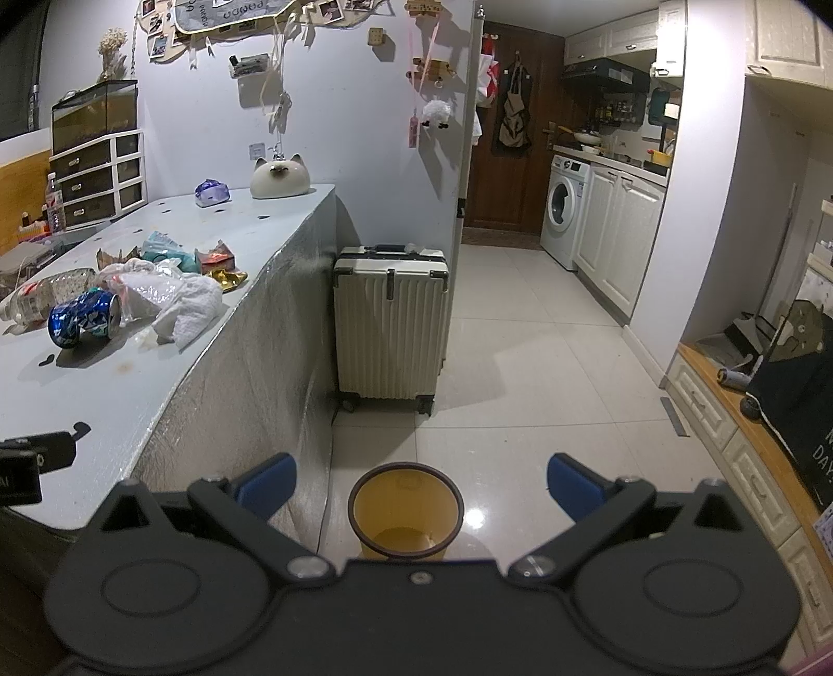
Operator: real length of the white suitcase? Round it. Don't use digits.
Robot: fifty-two centimetres
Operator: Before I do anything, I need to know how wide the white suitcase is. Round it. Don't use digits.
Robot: thirty-five centimetres
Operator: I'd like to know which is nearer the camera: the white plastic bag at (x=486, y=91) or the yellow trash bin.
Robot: the yellow trash bin
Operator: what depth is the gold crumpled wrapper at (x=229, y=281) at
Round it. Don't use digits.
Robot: forty-eight centimetres
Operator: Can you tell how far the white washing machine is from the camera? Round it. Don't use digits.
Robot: two hundred sixty-eight centimetres
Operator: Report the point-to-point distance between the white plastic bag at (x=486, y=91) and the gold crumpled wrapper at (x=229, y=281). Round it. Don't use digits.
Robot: two hundred eighty-two centimetres
